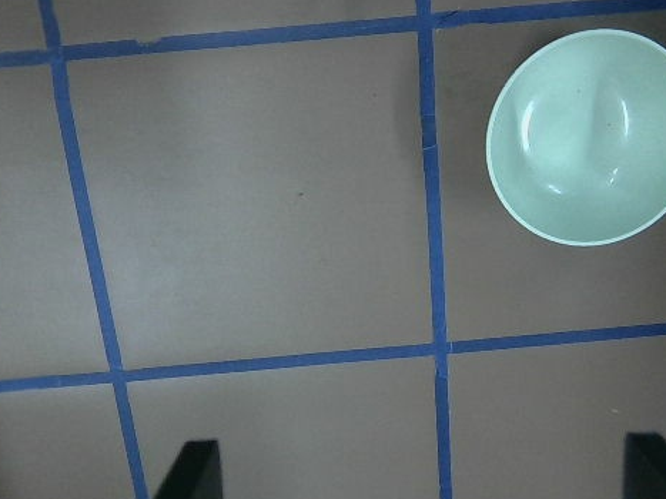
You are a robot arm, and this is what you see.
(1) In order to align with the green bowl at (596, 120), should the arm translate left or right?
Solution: It's right for the green bowl at (596, 120).
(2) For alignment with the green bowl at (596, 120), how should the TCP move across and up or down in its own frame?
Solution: Go 14.4cm right and 8.8cm up.
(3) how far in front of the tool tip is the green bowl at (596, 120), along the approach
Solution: 30.9cm from the fingertips.
